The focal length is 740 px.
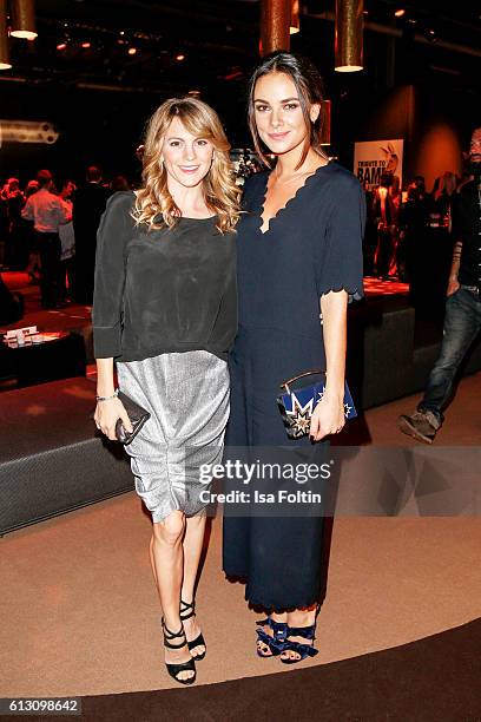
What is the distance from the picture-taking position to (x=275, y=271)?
78.5 inches

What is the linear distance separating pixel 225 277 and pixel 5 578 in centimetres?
159

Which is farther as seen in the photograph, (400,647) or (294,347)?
(400,647)

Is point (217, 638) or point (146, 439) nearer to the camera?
point (146, 439)

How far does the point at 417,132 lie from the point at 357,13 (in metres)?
9.35

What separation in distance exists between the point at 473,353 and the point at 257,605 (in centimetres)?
415

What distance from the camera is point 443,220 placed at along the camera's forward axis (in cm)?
996

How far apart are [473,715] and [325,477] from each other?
0.77 meters

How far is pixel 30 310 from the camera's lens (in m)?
9.31

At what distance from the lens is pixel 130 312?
200 cm

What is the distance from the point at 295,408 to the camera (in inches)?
78.2

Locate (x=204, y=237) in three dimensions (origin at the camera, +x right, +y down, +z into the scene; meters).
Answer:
(-0.10, -0.33, 2.00)

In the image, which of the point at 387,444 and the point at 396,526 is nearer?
the point at 396,526

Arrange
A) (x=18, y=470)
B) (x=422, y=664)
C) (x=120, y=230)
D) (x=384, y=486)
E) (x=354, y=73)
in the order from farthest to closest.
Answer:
(x=354, y=73)
(x=384, y=486)
(x=18, y=470)
(x=422, y=664)
(x=120, y=230)

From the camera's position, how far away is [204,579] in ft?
9.45

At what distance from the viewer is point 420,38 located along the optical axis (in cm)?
1421

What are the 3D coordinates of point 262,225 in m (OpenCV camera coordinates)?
(0.06, -0.37, 2.03)

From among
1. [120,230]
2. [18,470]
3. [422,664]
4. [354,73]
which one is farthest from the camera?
[354,73]

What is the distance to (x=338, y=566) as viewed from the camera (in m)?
2.99

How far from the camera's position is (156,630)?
2.52 metres

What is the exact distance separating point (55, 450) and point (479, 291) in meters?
2.47

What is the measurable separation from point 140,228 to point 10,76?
16118 millimetres

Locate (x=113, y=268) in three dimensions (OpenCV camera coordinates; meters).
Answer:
(-0.33, -0.24, 1.94)
